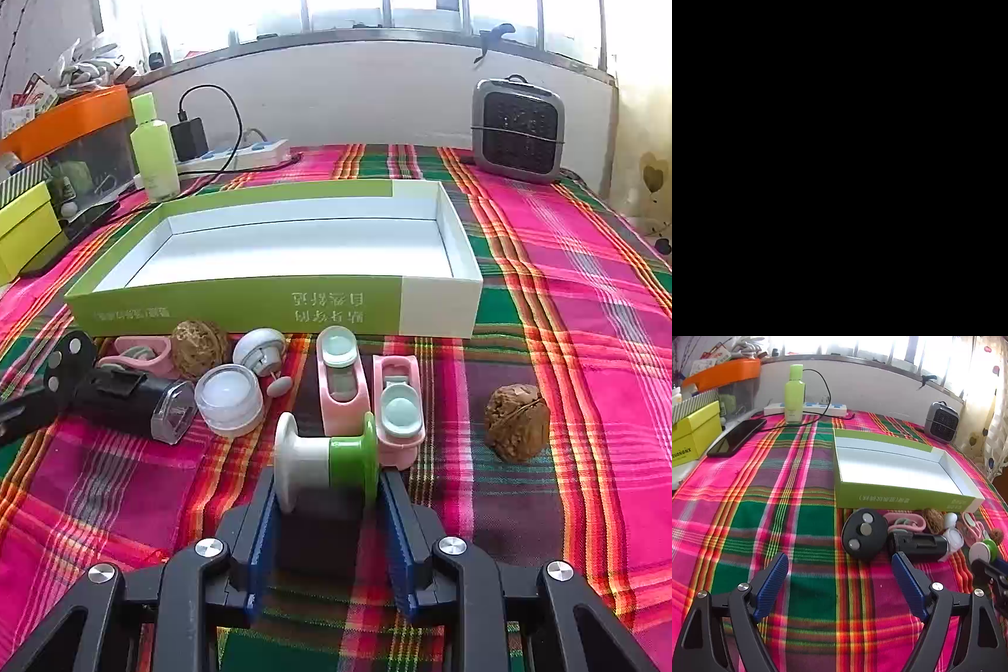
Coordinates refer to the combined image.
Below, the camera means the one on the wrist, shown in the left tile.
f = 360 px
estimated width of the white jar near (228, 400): 2.6 cm
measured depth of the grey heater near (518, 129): 30.6 cm
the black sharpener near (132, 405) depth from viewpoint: 14.0 cm
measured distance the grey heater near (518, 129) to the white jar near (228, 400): 44.1 cm
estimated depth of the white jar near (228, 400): 14.0 cm
